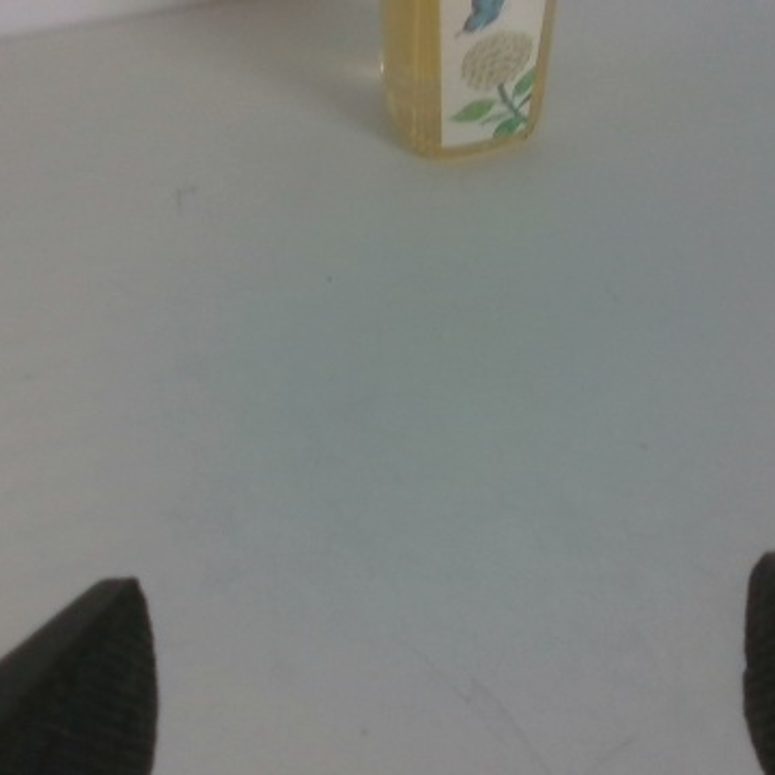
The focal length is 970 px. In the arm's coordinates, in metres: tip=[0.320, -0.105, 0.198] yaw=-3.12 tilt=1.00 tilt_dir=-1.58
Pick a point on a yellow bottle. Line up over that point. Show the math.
Yellow bottle: at (470, 78)
Going straight down, the gripper lands: below the image
Gap right in the image ≈ 0.021 m
Gap up in the image ≈ 0.264 m
Image right, in the arm's axes = (cos(yaw), sin(yaw)) = (cos(-3.12), sin(-3.12)) = (-1.000, -0.022)
Image up, in the arm's axes = (-sin(yaw), cos(yaw)) = (0.022, -1.000)
Move = gap right × image right + gap up × image up = 0.021 × (-1.000, -0.022) + 0.264 × (0.022, -1.000) = (-0.015, -0.264) m
Goal = tip + move = (0.320, -0.105) + (-0.015, -0.264) = (0.305, -0.369) m
Distance to move = √((-0.015)² + (-0.264)²) = 0.264 m
Lined up before the move (within 0.02 m)? 0.264 ≥ 0.02, so no
